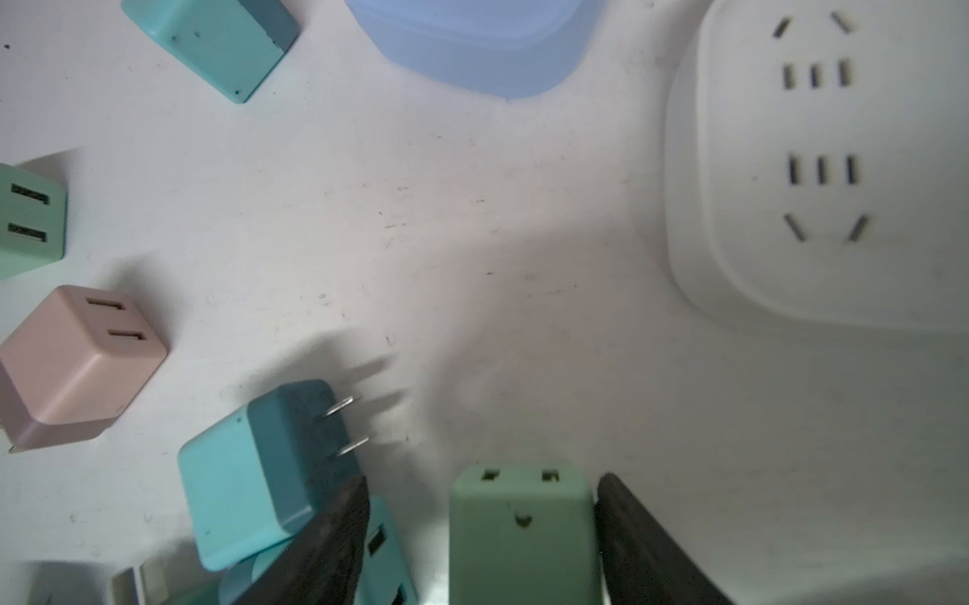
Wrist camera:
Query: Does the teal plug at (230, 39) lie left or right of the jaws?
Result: Left, that's it.
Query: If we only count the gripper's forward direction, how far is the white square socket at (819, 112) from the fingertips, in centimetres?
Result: Approximately 3.5 centimetres.
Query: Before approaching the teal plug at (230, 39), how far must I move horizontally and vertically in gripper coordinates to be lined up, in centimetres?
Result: The sideways and vertical offset from the gripper's axis to the teal plug at (230, 39) is 10.2 centimetres to the left and 11.4 centimetres up.
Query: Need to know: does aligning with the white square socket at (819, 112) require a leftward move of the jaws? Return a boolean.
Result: false
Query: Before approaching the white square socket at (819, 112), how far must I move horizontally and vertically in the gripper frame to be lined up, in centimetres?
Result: You'd move 8.8 centimetres to the right and 8.8 centimetres up.
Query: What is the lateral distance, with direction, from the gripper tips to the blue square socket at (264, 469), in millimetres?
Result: From here, 66 millimetres to the left.
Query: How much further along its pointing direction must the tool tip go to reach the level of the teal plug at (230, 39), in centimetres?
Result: 11.0 centimetres forward.
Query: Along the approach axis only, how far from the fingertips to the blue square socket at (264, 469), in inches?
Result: Around 0.4 inches to go.
